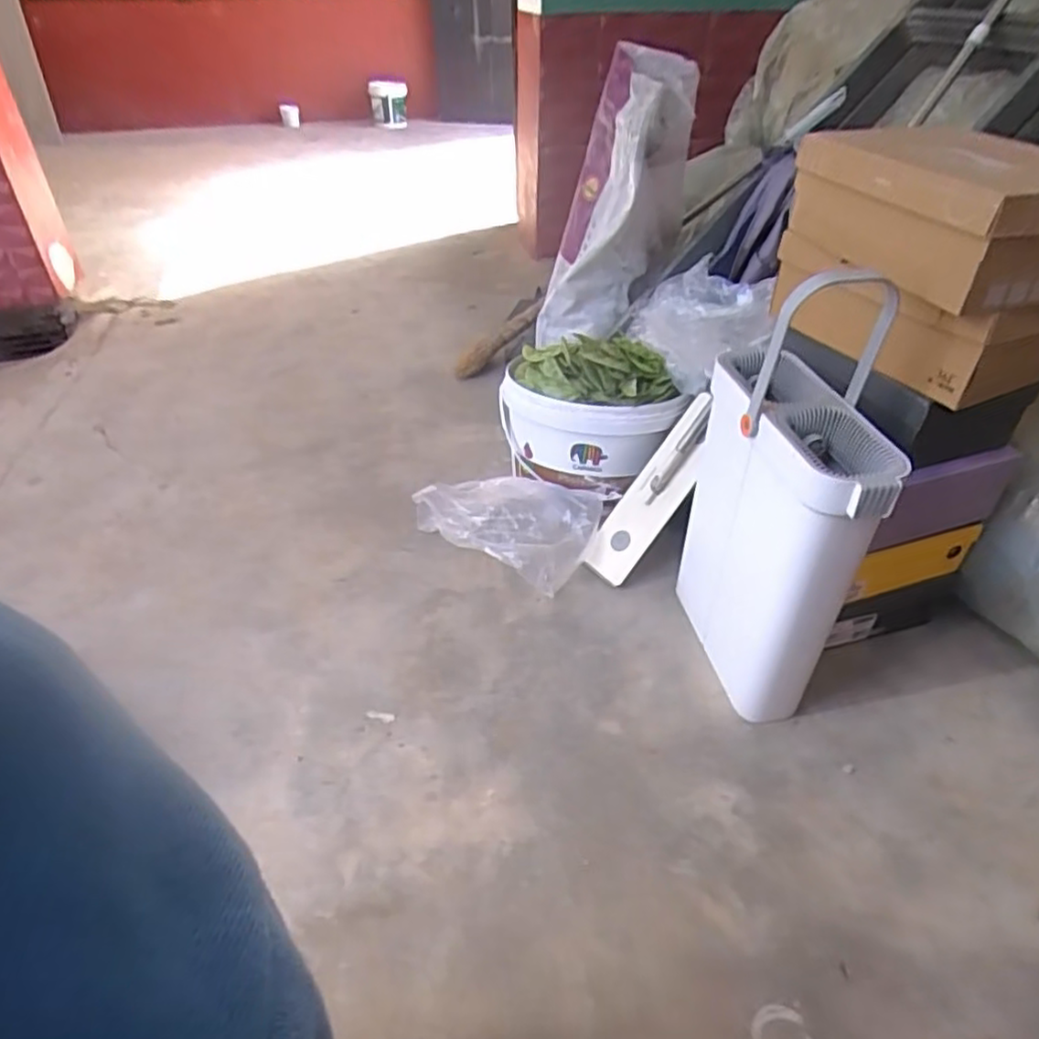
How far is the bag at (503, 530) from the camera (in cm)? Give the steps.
Edge pixels: (415, 493), (572, 576)
Physical span: about 33.5 cm
Apparent span = sqrt((572 - 415)^2 + (576 - 493)^2) = 178 px
Focal length: about 690 px
Distance from the camera = focal length * physical span / apparent span = 690 * 33.5 / 178 = 129.9 cm
